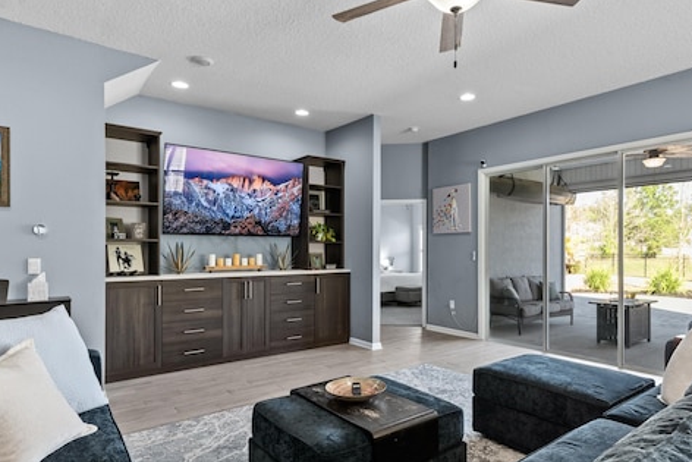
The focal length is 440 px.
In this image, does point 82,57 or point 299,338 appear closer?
point 82,57

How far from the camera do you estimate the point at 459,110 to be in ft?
17.1

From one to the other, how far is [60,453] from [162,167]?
11.4ft

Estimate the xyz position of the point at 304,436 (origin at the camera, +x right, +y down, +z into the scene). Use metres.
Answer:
(-0.18, 0.88, 1.87)

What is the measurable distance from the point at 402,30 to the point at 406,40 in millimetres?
175

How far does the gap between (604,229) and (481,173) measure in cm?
172

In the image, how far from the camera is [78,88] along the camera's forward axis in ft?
11.7

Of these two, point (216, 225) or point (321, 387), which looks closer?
point (321, 387)

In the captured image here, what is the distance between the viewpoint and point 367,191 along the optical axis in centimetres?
552

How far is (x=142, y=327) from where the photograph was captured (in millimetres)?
4216

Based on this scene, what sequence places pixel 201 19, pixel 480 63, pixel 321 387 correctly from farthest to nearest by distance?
pixel 480 63, pixel 201 19, pixel 321 387

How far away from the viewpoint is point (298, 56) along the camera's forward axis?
12.4ft

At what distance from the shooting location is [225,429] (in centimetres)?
295

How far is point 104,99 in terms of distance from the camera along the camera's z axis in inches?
153

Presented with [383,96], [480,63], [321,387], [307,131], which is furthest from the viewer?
[307,131]

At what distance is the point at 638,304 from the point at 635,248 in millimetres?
575

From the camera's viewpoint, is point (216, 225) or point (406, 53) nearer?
point (406, 53)

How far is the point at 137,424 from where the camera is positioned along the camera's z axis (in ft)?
10.1

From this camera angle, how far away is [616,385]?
2.43 meters

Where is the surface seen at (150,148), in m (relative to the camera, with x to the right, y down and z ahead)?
(-2.06, -0.86, 4.71)

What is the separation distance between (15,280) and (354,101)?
3498 mm

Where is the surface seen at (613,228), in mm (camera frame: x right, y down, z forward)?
(2857, -30, 4548)

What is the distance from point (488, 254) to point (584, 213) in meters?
1.36
